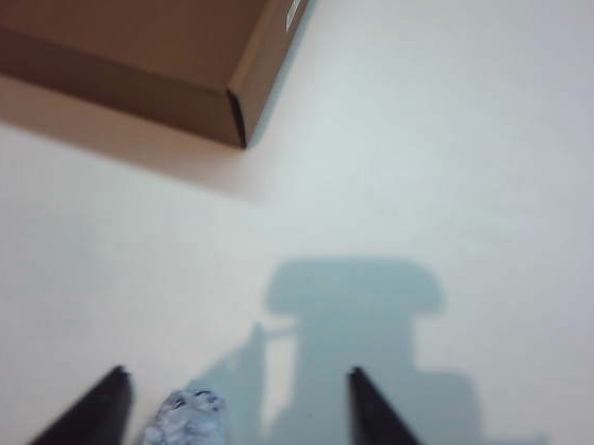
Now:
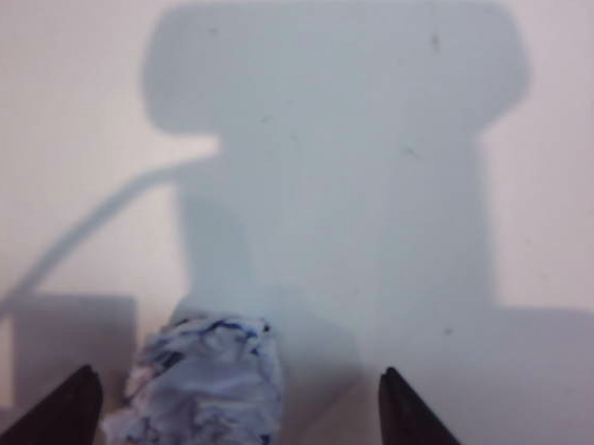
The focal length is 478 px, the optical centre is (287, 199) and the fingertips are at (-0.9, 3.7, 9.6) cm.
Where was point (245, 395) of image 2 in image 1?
[209, 425]
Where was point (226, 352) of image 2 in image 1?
[203, 405]
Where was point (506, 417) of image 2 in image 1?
out of view
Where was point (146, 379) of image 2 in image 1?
[167, 413]
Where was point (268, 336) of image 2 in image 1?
[222, 401]
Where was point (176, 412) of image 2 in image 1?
[178, 431]
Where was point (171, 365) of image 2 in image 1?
[179, 406]
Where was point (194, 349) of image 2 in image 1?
[190, 400]
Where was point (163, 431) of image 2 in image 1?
[170, 441]
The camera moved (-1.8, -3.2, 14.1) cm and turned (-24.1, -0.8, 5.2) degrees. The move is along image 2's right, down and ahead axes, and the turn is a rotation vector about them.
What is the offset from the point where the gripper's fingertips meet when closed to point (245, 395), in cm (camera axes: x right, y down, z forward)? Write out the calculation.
Match in image 1: (209, 425)
Lens distortion: small
Without the rotation = (209, 425) rotated by (24.1, 0.8, -5.2) degrees = (233, 214)
Shift in y = 214 - 395 = -181 px
Pixels from centre = 214 - 199 = 15 px
Depth = (focal length · move down - pixels from centre · move ahead) / shift = (478 · (-3.2) - 15 · 14.1) / (-181) = (-1529.6 - 211.5) / (-181) = -1741.1 / (-181) = 9.6 cm
Right of the camera = (x - centre x) · depth / focal length = (245 - 287) · 9.6 / 478 = -0.8 cm
Down from the camera = (y - centre y) · depth / focal length = (395 - 199) · 9.6 / 478 = 3.9 cm
Offset = (right, down, depth) - fingertips = (-0.8, 3.9, 9.6) - (-0.9, 3.7, 9.6) = (0.1, 0.2, 0.0) cm
Would the fingertips close on that exact spot? yes
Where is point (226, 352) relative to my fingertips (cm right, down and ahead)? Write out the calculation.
Match in image 1: (203, 405)
Lens distortion: small
Without the rotation = (203, 405) rotated by (24.1, 0.8, -5.2) degrees = (225, 198)
Shift in y = 198 - 352 = -154 px
Pixels from centre = 198 - 199 = -1 px
Depth = (focal length · move down - pixels from centre · move ahead) / shift = (478 · (-3.2) - (-1) · 14.1) / (-154) = (-1529.6 - (-14.1)) / (-154) = -1515.5 / (-154) = 9.8 cm
Right of the camera = (x - centre x) · depth / focal length = (226 - 287) · 9.8 / 478 = -1.3 cm
Down from the camera = (y - centre y) · depth / focal length = (352 - 199) · 9.8 / 478 = 3.1 cm
Offset = (right, down, depth) - fingertips = (-1.3, 3.1, 9.8) - (-0.9, 3.7, 9.6) = (-0.4, -0.6, 0.2) cm
Would the fingertips close on that exact spot? maybe
